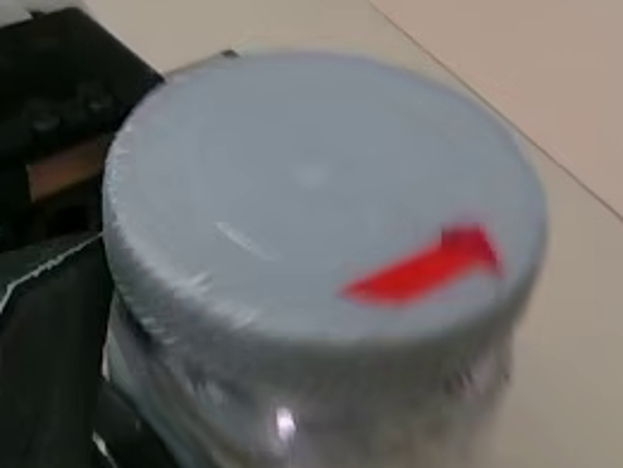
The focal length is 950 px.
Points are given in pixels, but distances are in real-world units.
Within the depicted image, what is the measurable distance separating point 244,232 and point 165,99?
0.025 m

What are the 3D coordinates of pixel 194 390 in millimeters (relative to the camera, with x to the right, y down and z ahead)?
(-12, 16, 97)

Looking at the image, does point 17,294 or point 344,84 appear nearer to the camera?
point 17,294

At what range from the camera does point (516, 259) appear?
95 millimetres

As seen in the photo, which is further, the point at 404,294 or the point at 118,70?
the point at 118,70

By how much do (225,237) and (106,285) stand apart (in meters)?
0.015

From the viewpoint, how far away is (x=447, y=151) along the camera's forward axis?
0.107m

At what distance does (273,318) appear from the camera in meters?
0.087

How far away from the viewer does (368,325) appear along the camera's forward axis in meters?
0.086

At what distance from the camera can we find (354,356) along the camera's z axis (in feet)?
0.284

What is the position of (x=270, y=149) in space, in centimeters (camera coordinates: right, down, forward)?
(-0.4, -0.9, 10.2)

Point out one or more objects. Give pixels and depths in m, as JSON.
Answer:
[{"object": "lid", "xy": [318, 223], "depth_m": 0.095}]

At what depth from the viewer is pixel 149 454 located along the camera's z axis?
12.0 centimetres

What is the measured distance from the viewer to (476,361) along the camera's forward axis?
0.308 feet

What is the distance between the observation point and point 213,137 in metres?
0.103
